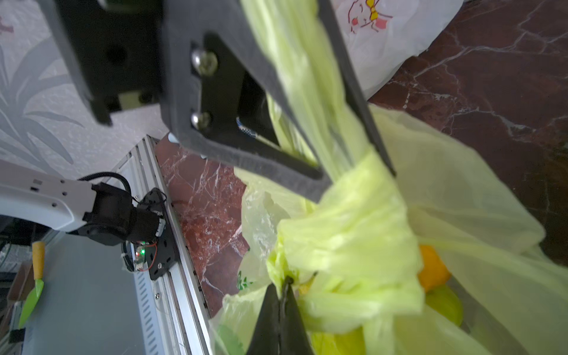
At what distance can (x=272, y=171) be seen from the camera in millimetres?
74

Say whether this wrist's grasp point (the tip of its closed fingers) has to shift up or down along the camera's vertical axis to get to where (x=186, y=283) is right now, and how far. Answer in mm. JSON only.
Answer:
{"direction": "down", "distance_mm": 133}

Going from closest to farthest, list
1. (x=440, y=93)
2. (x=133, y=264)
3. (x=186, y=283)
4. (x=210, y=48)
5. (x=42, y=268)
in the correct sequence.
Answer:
(x=210, y=48)
(x=440, y=93)
(x=186, y=283)
(x=133, y=264)
(x=42, y=268)

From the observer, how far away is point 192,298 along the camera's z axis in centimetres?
36.1

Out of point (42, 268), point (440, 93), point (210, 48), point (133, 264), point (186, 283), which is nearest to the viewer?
point (210, 48)

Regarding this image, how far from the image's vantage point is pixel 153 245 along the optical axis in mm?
420

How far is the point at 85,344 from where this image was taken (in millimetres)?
416

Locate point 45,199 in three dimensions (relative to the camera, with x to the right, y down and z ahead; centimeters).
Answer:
(-31.6, 2.7, 27.0)

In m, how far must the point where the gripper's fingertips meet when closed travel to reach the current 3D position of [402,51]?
0.28

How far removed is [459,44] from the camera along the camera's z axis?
316mm

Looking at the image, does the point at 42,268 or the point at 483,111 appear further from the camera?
the point at 42,268

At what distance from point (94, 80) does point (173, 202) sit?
1.463 feet

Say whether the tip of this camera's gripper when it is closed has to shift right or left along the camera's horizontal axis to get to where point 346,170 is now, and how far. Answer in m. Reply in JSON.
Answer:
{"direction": "right", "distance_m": 0.020}

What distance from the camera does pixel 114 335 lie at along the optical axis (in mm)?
392

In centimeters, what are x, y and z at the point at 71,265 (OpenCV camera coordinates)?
(-55.8, 22.0, 53.9)

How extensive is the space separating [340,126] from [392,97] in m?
0.34

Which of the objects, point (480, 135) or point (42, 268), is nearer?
point (480, 135)

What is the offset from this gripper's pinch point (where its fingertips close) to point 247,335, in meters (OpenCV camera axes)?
(-0.020, 0.046, 0.036)

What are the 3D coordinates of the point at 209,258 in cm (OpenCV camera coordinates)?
(-12.5, 13.7, 37.0)

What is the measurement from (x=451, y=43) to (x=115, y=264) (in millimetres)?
783

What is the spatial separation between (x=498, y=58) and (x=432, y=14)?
0.14 m

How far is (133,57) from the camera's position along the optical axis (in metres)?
0.07

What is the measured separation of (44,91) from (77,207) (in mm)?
358

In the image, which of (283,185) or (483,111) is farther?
(483,111)

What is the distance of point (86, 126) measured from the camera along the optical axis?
0.54 m

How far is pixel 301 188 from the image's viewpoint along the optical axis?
71 mm

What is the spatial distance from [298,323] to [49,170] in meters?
0.81
